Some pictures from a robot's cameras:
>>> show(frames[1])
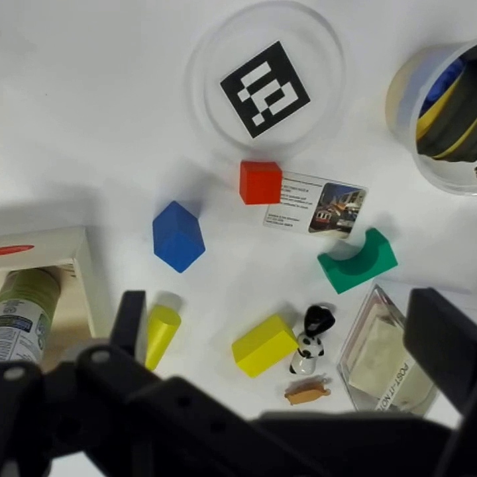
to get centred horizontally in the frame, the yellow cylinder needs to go right.
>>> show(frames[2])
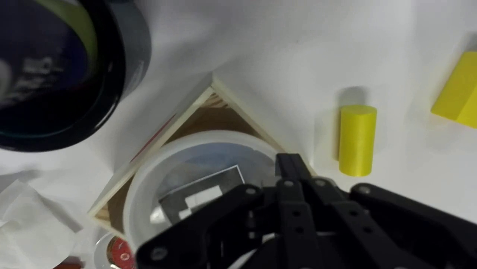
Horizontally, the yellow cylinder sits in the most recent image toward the right.
